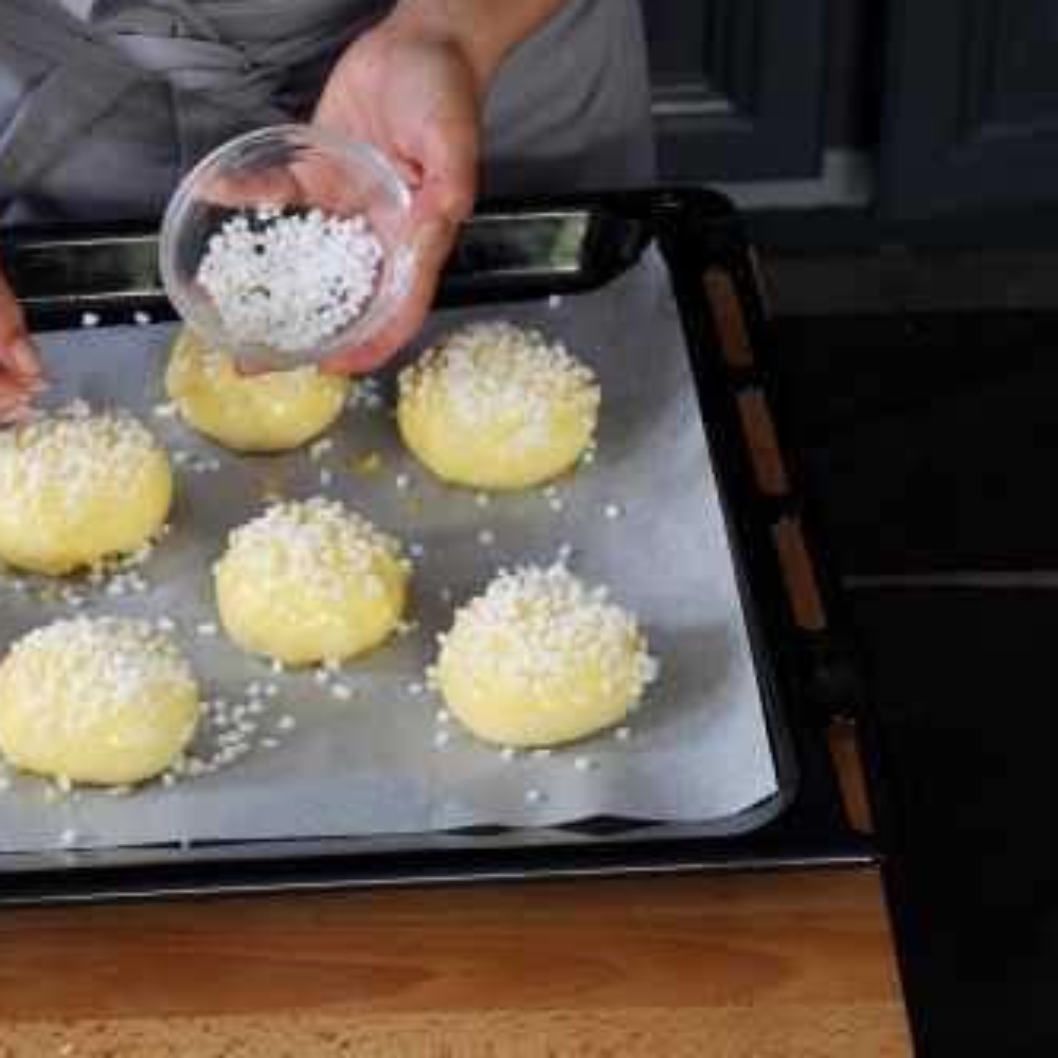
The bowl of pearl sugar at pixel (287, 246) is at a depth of 1.33 metres.
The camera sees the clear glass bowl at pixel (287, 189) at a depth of 1.34 metres.
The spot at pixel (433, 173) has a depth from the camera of 1.30 metres.
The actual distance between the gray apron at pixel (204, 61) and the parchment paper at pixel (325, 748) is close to 0.26 metres.
